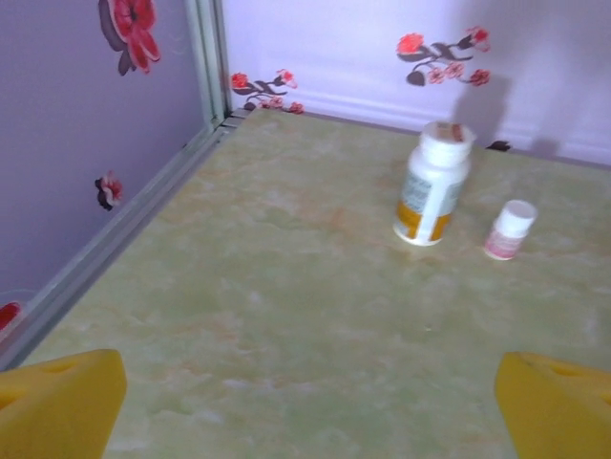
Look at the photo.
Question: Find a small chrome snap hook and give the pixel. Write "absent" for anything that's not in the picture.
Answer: absent

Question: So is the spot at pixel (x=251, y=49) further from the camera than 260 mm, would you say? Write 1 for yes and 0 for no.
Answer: 1

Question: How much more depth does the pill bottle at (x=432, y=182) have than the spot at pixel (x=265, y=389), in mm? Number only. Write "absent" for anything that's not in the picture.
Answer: 51

